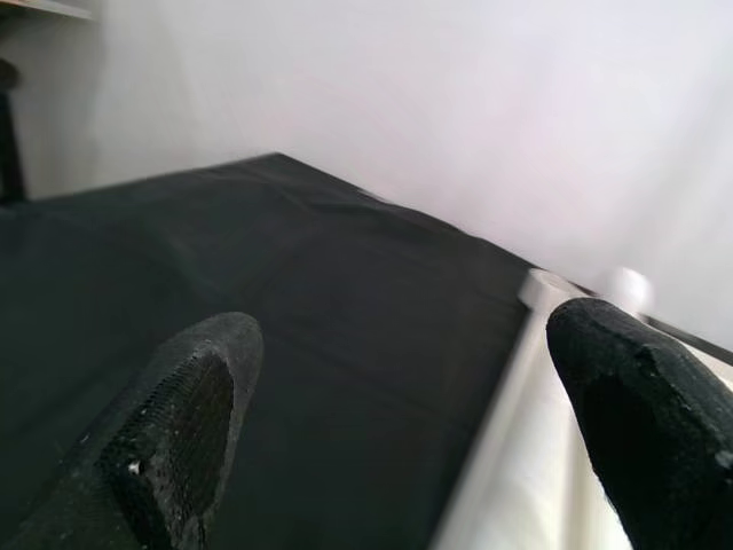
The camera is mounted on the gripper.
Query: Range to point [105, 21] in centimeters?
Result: about 79.1 centimeters
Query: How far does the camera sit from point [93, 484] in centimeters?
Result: about 5.6 centimeters
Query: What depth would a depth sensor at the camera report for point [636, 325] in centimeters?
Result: about 7.8 centimeters
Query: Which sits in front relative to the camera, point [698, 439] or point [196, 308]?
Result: point [698, 439]
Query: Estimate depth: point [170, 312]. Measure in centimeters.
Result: about 30.7 centimeters
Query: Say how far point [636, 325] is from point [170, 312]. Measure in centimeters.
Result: about 28.9 centimeters
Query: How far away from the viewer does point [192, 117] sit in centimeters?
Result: about 81.3 centimeters
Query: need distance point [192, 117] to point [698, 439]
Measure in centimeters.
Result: about 87.9 centimeters
